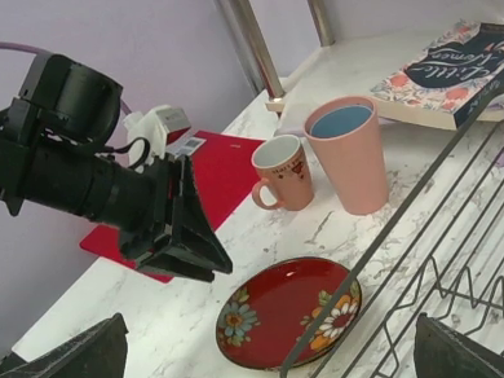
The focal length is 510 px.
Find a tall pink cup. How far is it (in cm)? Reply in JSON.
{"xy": [343, 130], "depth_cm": 60.7}
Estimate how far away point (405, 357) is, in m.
0.48
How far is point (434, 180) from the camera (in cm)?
63.8
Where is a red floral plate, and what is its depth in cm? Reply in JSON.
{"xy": [265, 317], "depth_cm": 55.1}
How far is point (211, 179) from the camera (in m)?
0.83
